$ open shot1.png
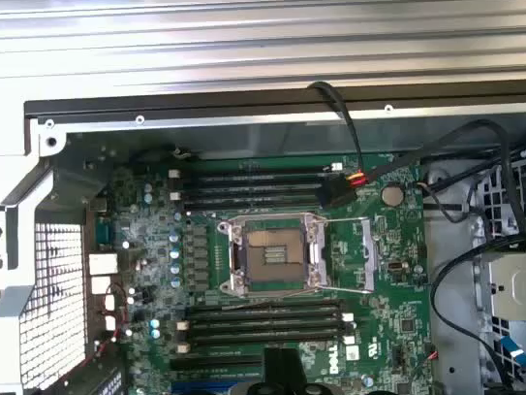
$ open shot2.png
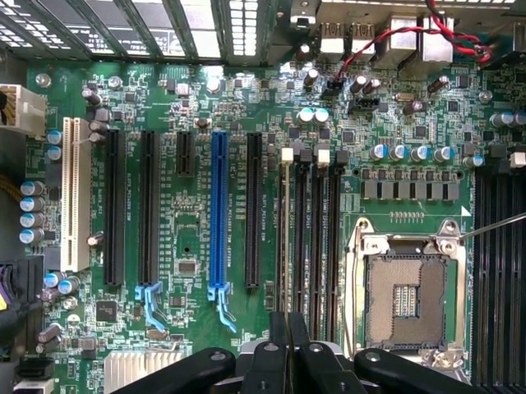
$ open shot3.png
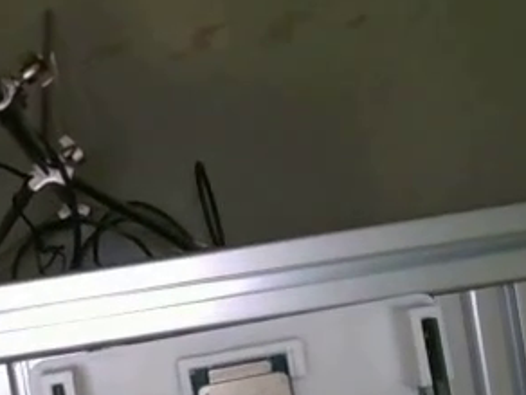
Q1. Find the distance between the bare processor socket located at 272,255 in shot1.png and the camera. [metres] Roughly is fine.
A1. 0.36 m

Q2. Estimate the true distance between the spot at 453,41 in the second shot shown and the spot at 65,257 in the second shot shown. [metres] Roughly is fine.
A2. 0.21 m

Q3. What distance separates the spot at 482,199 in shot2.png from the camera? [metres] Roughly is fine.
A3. 0.21 m

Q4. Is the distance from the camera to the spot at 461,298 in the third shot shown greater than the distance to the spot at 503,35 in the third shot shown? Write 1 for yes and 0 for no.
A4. 0

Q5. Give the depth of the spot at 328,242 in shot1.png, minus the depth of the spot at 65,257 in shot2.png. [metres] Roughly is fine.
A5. 0.18 m

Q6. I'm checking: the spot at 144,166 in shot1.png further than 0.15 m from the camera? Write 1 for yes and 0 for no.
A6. 1

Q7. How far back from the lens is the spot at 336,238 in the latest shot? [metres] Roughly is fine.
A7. 0.35 m

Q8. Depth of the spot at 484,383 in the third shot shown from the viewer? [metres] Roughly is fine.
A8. 0.35 m

